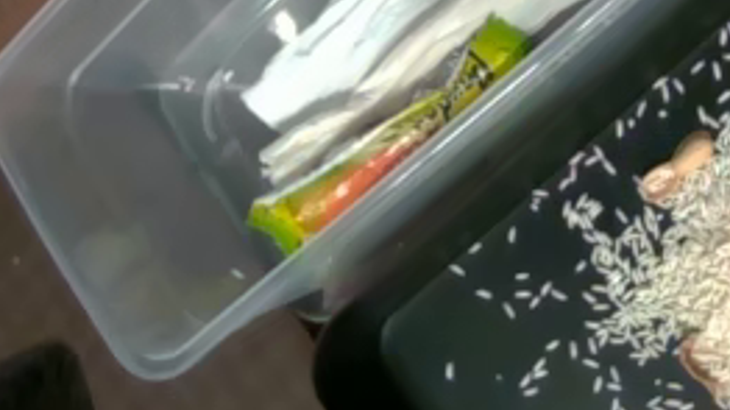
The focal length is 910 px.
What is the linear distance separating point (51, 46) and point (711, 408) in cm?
27.7

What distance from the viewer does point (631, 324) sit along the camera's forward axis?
34.6 centimetres

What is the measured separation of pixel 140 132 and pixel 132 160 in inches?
0.76

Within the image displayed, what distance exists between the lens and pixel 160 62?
39.9cm

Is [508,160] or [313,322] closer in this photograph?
[508,160]

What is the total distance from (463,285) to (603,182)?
7.3 centimetres

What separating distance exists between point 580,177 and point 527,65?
0.071 meters

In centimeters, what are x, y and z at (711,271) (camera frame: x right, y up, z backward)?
(13.0, -2.6, -32.9)

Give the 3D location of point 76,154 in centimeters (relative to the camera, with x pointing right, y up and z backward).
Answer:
(-10.6, 2.0, -36.4)

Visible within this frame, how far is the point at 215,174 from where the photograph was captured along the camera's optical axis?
1.370 ft

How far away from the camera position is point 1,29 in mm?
487

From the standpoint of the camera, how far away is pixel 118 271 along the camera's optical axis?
13.46 inches

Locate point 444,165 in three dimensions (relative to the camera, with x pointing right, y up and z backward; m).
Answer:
(0.031, 0.015, -0.340)

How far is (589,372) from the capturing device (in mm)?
355

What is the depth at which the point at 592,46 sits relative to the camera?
316 millimetres

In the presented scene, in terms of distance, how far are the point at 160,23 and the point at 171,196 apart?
7.1 centimetres

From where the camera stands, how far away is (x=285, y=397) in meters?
0.420

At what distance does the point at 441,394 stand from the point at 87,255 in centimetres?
14.9

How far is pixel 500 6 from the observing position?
334 millimetres
